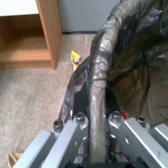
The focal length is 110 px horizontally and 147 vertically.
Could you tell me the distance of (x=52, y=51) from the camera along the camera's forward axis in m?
0.67

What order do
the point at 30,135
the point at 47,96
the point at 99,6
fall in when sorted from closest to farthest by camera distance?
the point at 30,135, the point at 47,96, the point at 99,6

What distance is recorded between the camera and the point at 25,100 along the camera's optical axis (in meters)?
0.64

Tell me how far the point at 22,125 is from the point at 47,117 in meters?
0.13

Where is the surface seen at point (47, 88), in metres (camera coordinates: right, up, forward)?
(-0.213, -0.019, 0.667)

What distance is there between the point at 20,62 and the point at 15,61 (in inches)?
1.26

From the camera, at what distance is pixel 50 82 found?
68.3 cm

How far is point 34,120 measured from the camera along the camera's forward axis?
22.81 inches

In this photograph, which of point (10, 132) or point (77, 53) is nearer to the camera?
point (10, 132)

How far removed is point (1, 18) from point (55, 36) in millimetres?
393

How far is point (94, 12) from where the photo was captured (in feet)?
2.62

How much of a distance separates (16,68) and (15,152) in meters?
0.42

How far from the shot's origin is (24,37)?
824 millimetres

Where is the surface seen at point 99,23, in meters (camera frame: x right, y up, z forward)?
(0.117, 0.335, 0.848)

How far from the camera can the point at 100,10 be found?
0.78m

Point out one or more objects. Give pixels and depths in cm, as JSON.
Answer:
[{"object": "yellow packet", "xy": [75, 59], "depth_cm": 71.4}]

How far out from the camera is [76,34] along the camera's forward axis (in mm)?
903

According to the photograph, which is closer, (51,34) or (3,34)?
(51,34)
